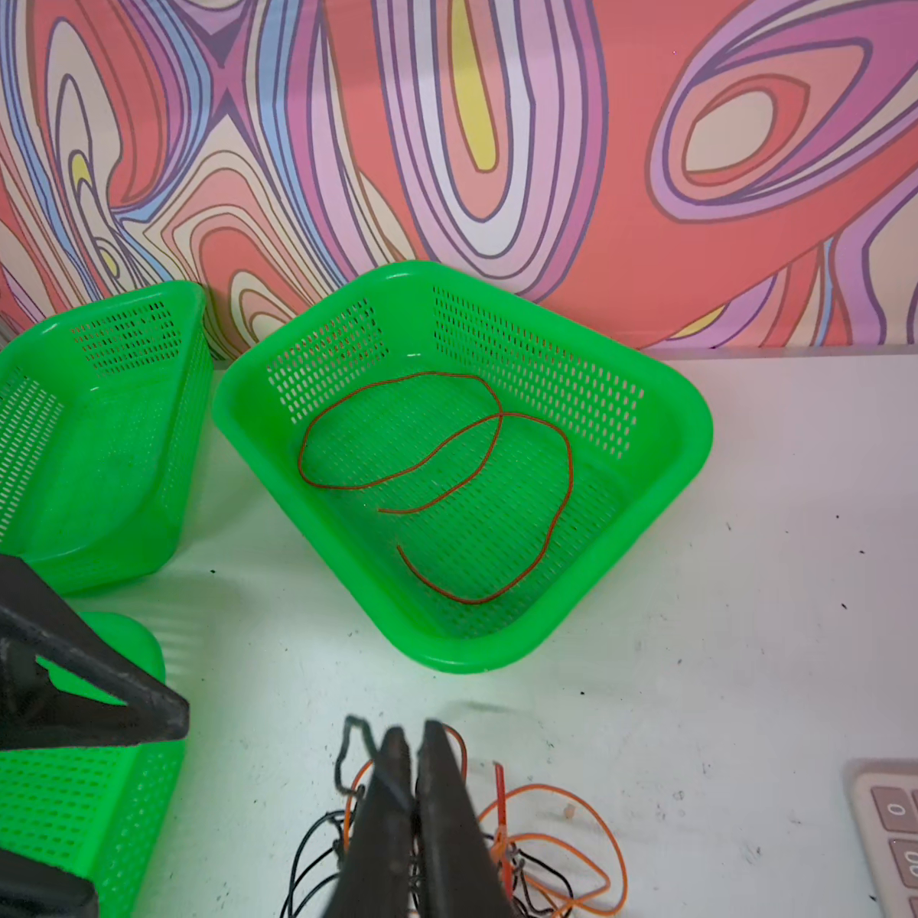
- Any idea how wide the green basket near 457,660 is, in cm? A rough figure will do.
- 27 centimeters
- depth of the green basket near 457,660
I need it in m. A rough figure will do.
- 0.28 meters
